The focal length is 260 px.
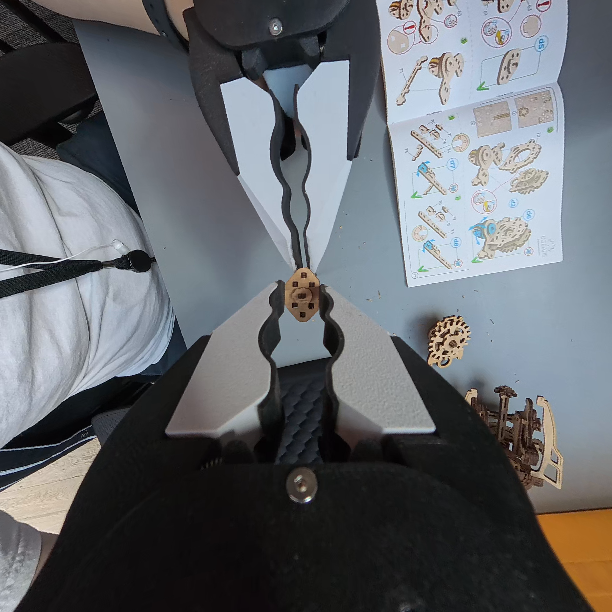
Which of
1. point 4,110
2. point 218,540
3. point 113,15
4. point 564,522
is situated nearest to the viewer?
point 218,540

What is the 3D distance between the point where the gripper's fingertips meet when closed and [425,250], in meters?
0.161

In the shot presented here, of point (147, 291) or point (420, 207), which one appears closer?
point (420, 207)

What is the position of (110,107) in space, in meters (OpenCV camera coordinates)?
(-0.198, -0.201, 0.260)

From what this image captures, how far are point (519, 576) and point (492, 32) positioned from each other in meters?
0.336

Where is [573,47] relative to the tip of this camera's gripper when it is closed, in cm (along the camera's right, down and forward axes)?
(22.5, -20.3, 6.1)

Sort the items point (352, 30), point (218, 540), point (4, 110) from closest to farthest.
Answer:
point (218, 540)
point (352, 30)
point (4, 110)

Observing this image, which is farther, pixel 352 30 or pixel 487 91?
pixel 487 91

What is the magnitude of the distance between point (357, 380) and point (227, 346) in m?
0.046

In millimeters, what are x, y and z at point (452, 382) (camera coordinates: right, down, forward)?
(157, 82, 275)

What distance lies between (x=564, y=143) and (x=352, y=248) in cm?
20.2

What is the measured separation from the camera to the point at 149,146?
26.3cm

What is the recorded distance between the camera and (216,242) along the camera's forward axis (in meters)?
0.274

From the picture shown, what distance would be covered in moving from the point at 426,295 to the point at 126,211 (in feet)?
1.366

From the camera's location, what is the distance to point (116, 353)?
36.8 cm

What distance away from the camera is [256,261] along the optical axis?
0.273 metres

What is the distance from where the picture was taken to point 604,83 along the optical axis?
216mm

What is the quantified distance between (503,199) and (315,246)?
20.8 cm

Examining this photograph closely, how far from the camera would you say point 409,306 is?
265 mm

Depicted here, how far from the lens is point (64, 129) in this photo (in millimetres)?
458

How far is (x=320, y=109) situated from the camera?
0.124 metres

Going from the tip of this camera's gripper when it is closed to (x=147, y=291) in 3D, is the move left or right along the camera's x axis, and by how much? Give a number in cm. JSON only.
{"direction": "left", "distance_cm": 22.9}

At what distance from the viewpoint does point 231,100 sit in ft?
0.418

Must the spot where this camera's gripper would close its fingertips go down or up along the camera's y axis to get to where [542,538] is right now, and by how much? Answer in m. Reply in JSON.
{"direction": "down", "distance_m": 0.055}

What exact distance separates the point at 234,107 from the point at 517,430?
333mm

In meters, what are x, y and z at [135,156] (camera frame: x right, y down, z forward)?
(-0.177, -0.155, 0.266)
